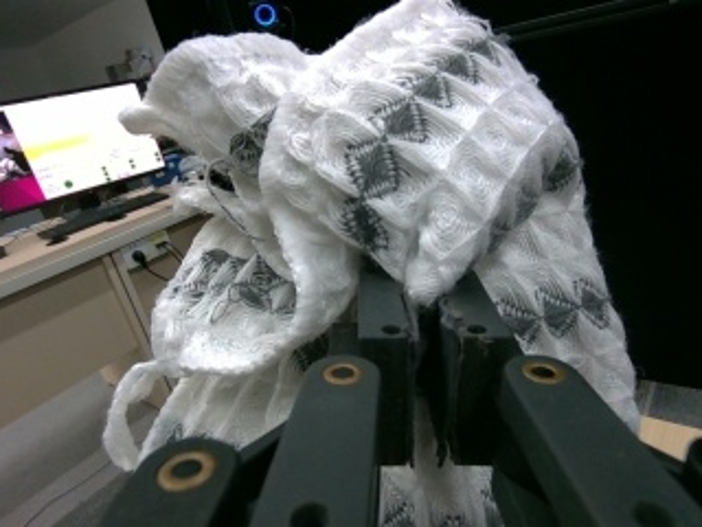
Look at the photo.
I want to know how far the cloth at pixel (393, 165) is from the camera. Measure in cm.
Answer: 9.3 cm
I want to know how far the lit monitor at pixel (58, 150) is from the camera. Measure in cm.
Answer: 175.8 cm
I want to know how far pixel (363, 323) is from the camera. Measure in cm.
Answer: 8.1 cm
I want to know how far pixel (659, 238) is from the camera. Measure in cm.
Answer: 106.1 cm
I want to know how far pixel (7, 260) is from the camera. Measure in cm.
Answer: 145.5 cm
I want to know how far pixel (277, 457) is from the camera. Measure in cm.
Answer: 5.5 cm
